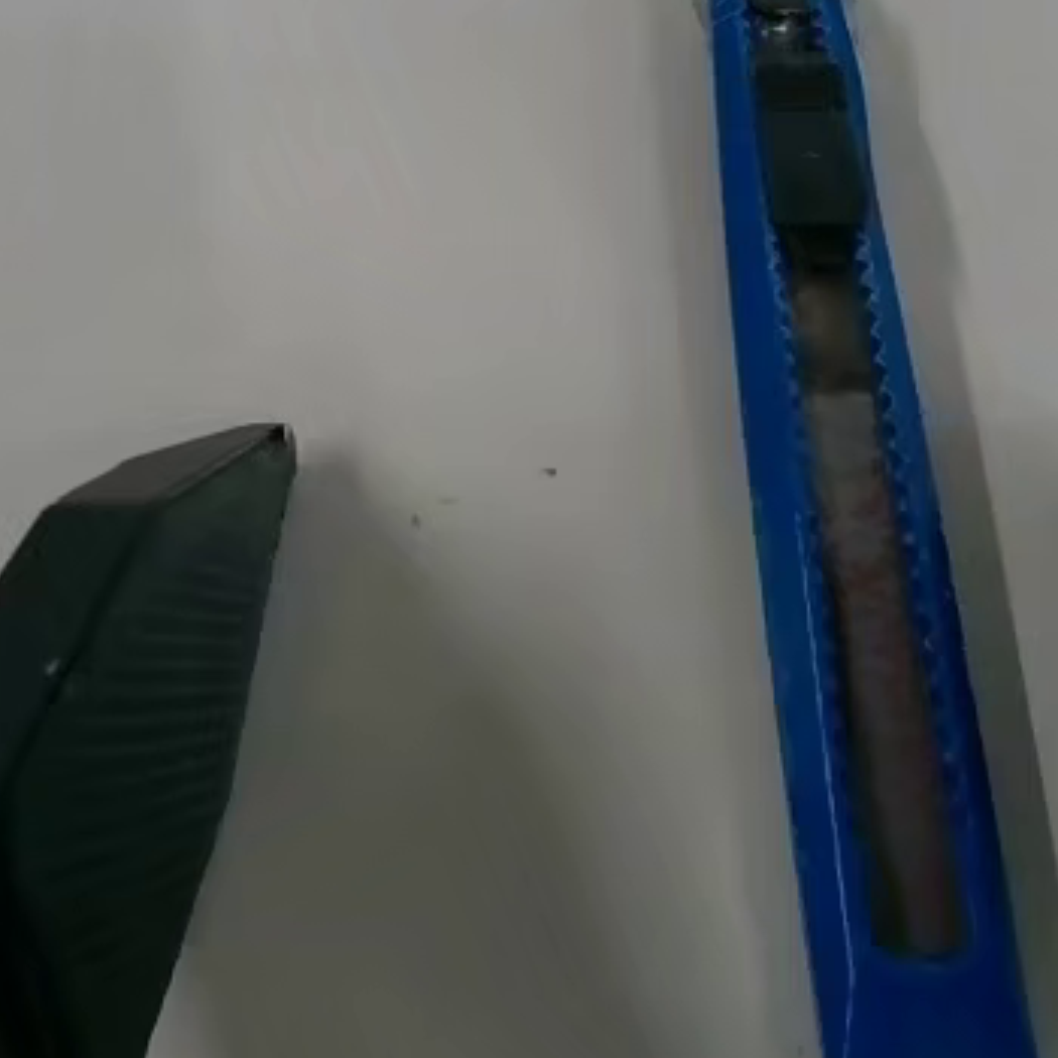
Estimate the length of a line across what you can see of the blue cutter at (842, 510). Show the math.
Real span ≈ 1.5 cm
Edges: (754, 524), (934, 497)
Span in pixels = √((934 − 754)² + (524 − 497)²) = 182 px
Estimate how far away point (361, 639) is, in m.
0.095
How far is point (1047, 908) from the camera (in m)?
0.088
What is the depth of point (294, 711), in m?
0.092
